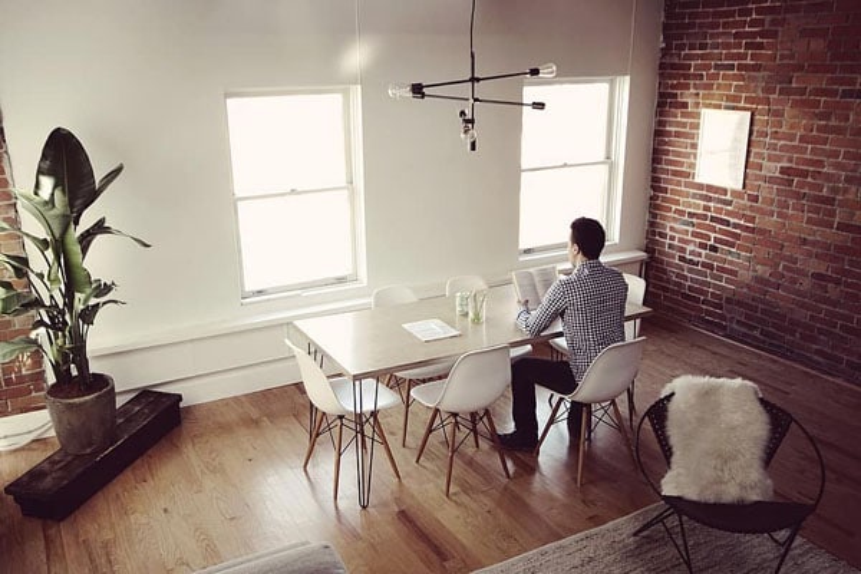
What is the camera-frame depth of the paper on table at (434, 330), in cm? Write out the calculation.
Edge pixels: (401, 326), (460, 333)
True size across the view ~ 32.3 cm
Size in pixels = sqrt((460 - 401)**2 + (333 - 326)**2) = 59 px
Focal length ~ 760 px
Distance from the camera = focal length * true size / size in pixels = 760 * 32.3 / 59 = 416.1 cm
